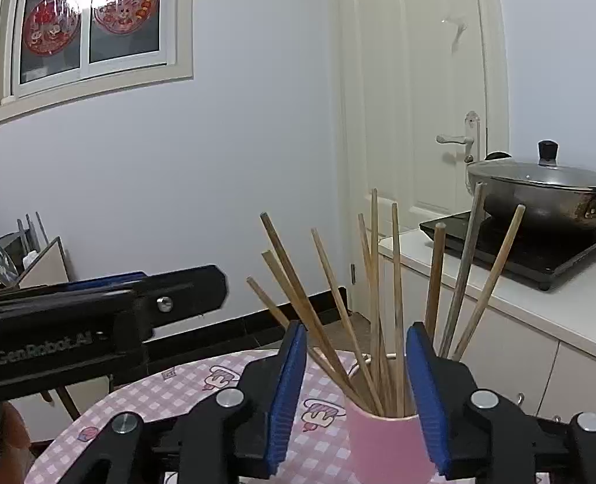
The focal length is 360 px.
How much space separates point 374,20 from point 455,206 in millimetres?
828

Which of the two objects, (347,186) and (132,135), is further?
(347,186)

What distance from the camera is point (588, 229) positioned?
16.20 inches

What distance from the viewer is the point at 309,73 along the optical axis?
1.581m

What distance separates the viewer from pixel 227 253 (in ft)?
5.487

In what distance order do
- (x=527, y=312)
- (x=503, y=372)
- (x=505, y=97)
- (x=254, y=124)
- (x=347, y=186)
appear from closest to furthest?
(x=527, y=312)
(x=503, y=372)
(x=505, y=97)
(x=254, y=124)
(x=347, y=186)

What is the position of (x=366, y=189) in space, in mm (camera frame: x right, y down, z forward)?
(301, -232, 1555)

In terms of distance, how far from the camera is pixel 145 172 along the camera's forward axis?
1453mm

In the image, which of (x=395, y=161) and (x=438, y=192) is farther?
(x=395, y=161)

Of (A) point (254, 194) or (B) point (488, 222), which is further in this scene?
(A) point (254, 194)

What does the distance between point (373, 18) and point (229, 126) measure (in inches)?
30.37

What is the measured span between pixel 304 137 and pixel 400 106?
560 millimetres

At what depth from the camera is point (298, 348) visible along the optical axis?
0.111 m

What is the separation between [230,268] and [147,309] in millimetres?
1596

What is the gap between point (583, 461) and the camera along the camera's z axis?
0.046 m

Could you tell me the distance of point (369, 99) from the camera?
139.1 cm

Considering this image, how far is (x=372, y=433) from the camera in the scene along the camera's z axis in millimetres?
212

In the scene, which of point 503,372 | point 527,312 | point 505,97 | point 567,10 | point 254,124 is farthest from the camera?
point 254,124

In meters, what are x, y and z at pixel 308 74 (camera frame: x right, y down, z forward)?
(0.030, -0.793, 1.580)

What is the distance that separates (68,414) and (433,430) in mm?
1300

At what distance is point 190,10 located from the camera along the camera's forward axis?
4.319ft

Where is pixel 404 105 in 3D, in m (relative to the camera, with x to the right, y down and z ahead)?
(0.373, -0.500, 1.201)

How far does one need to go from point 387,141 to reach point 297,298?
48.95 inches
